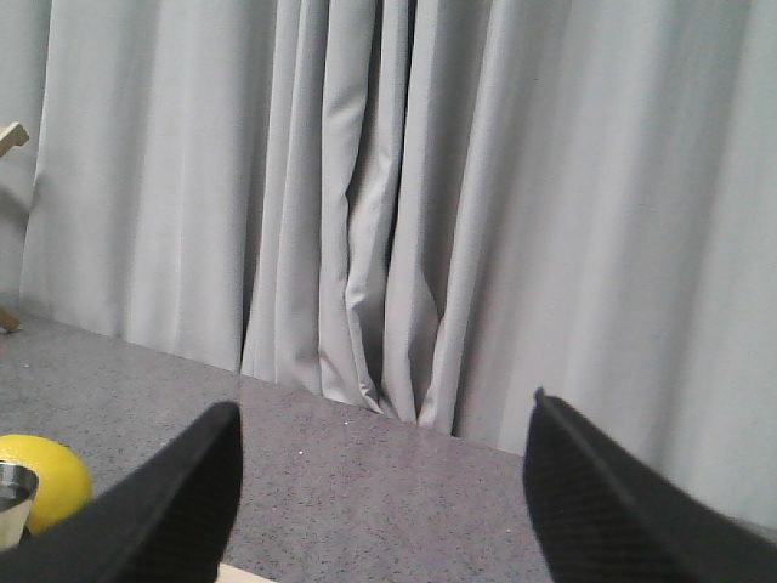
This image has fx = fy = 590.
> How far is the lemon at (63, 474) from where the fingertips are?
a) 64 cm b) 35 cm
b
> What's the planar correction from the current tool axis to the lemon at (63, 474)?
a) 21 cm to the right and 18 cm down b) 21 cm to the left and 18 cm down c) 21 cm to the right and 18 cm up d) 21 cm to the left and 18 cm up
b
